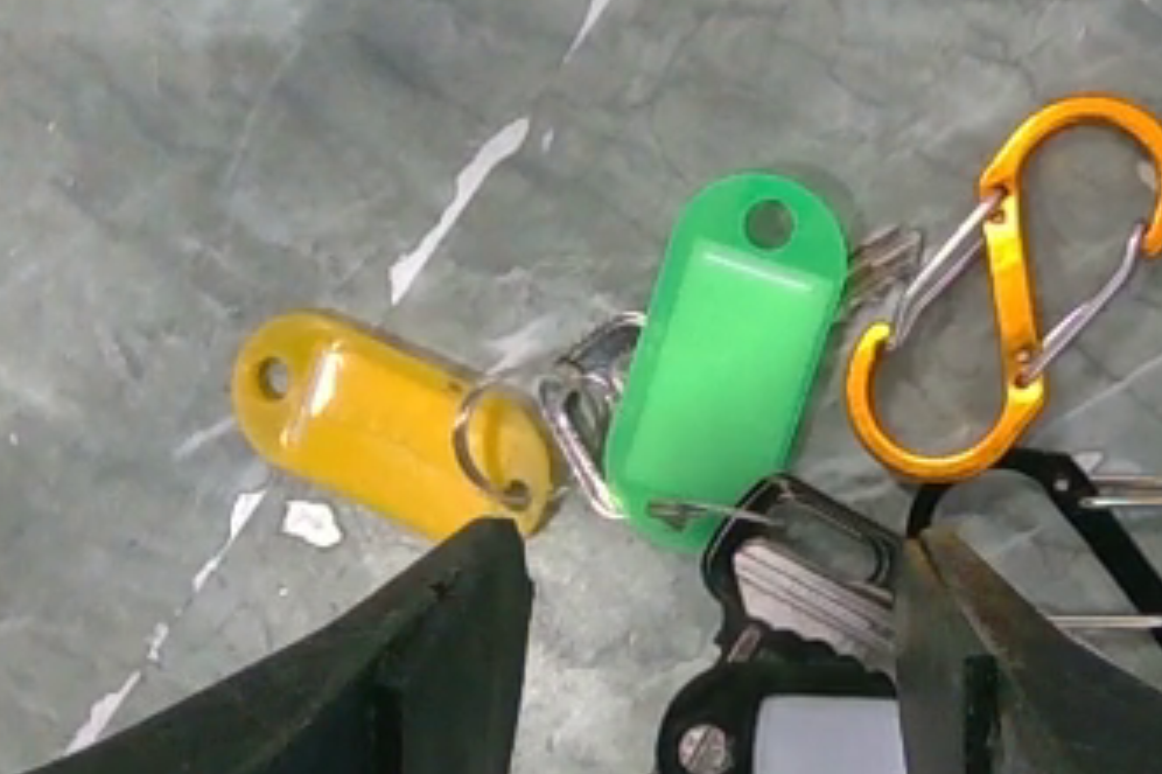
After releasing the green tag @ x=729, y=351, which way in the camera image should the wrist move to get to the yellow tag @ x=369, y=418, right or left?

left

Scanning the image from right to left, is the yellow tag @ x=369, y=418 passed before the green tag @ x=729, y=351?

no

